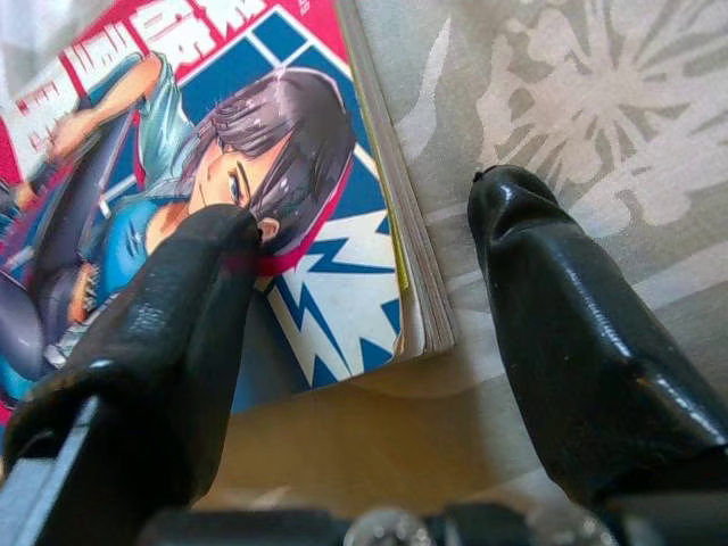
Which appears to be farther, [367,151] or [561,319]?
[367,151]

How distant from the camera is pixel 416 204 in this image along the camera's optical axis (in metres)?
0.106

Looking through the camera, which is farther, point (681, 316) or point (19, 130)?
point (19, 130)

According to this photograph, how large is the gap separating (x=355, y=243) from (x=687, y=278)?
2.57 inches

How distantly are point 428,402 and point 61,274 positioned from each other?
11.0cm

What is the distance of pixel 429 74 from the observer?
0.119 meters

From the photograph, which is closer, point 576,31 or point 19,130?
point 576,31

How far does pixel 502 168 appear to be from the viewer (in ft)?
0.292

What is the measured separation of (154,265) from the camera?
66 mm

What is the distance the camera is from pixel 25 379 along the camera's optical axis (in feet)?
0.403

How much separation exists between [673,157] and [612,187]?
0.013 meters

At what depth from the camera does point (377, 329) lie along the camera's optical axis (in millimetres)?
91

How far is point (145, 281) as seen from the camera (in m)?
0.062

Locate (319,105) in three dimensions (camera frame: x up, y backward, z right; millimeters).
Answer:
(42, -115, -10)

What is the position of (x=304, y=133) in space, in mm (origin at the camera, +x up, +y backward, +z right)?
(34, -113, -14)

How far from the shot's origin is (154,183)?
0.129m

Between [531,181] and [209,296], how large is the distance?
0.061 m

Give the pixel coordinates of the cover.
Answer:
(204,195)
